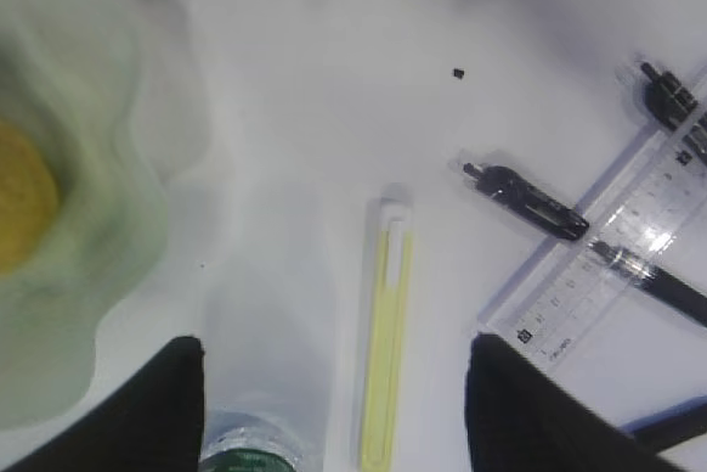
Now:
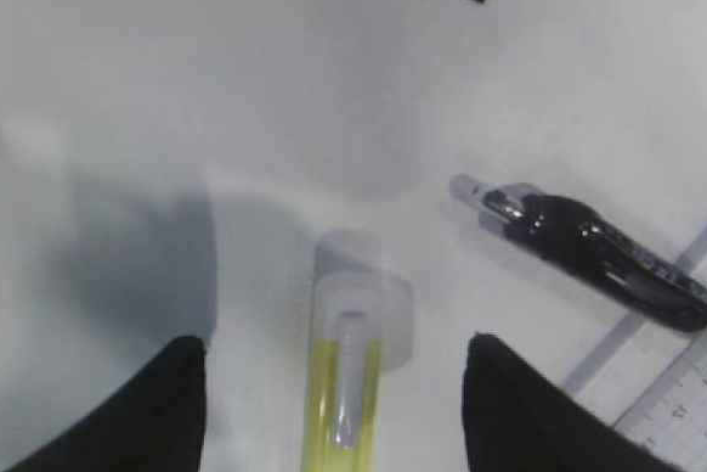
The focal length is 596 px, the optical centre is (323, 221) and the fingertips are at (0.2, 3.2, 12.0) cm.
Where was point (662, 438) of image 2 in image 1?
[563, 299]
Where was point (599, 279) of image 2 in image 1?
[525, 212]
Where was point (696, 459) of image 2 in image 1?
[581, 322]
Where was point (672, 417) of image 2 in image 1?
[567, 286]
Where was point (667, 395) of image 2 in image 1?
[563, 274]
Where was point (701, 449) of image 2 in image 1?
[585, 312]
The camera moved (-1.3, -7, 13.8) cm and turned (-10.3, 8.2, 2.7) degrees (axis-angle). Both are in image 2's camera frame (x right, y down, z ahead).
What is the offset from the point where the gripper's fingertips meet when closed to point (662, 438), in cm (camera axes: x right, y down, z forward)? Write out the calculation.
Same point in image 1: (563, 299)
Lens distortion: small
Corrected for the turn = (563, 299) rotated by (10.3, -8.2, -2.7) degrees = (468, 181)
Disparity in y = 181 − 438 = -257 px
Pixels from centre = 181 − 221 = -40 px
Depth = (focal length × move down − pixels from centre × move ahead) ÷ disparity = (596 × (-7) − (-40) × 13.8) ÷ (-257) = (-4172 − (-552)) ÷ (-257) = -3620 ÷ (-257) = 14.1 cm
Right of the camera = (x − centre x) × depth ÷ focal length = (662 − 323) × 14.1 ÷ 596 = 8.0 cm
Down from the camera = (y − centre y) × depth ÷ focal length = (438 − 221) × 14.1 ÷ 596 = 5.1 cm
From the fingertips = (right, down, depth) − fingertips = (8.0, 5.1, 14.1) − (0.2, 3.2, 12.0) = (7.8, 1.9, 2.1) cm
Would closing now pinch that exact spot? no
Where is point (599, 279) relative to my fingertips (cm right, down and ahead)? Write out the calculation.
Same point in image 1: (525, 212)
Lens distortion: small
Corrected for the turn = (525, 212) rotated by (10.3, -8.2, -2.7) degrees = (433, 98)
Disparity in y = 98 − 279 = -181 px
Pixels from centre = 98 − 221 = -123 px
Depth = (focal length × move down − pixels from centre × move ahead) ÷ disparity = (596 × (-7) − (-123) × 13.8) ÷ (-181) = (-4172 − (-1697.4)) ÷ (-181) = -2474.6 ÷ (-181) = 13.7 cm
Right of the camera = (x − centre x) × depth ÷ focal length = (599 − 323) × 13.7 ÷ 596 = 6.3 cm
Down from the camera = (y − centre y) × depth ÷ focal length = (279 − 221) × 13.7 ÷ 596 = 1.3 cm
From the fingertips = (right, down, depth) − fingertips = (6.3, 1.3, 13.7) − (0.2, 3.2, 12.0) = (6.1, -1.9, 1.7) cm
Would closing now pinch that exact spot? no
